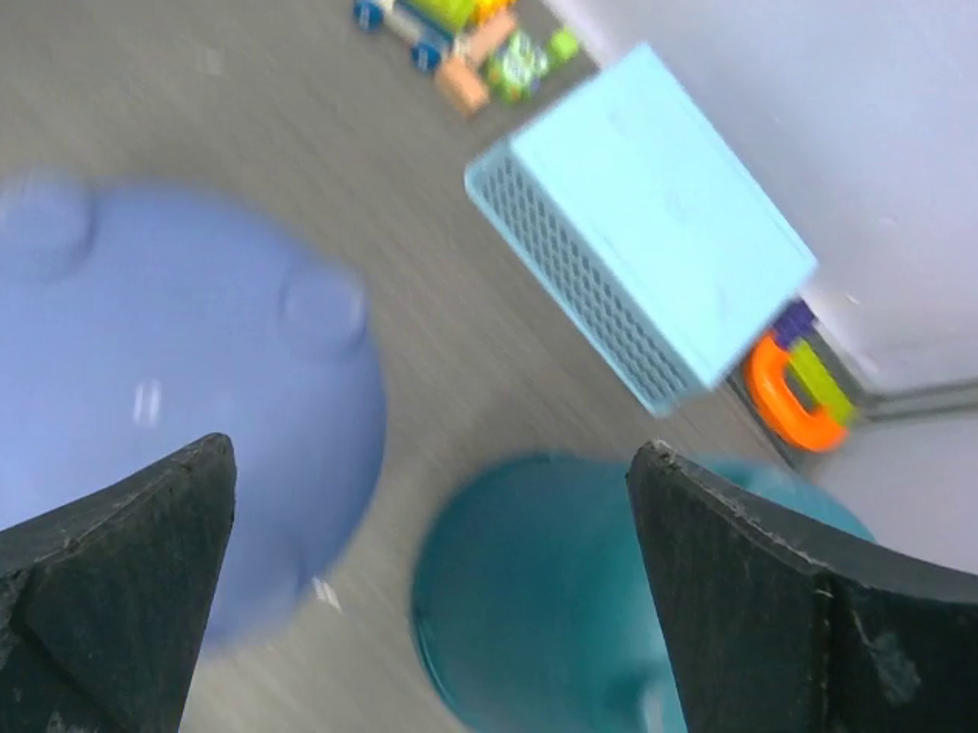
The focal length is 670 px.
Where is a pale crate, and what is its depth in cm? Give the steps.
Location: (648, 222)
Opposite edges: (549, 109), (743, 352)
Apparent size = sqrt((743 - 549)^2 + (352 - 109)^2) = 311 px
Actual size: about 25.8 cm
Depth = focal length * actual size / apparent size = 670 * 25.8 / 311 = 55.6 cm
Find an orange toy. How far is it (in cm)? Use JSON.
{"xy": [780, 395], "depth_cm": 63.9}
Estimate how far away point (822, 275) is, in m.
0.70
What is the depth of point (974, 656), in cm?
5.4
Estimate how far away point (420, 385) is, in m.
0.56
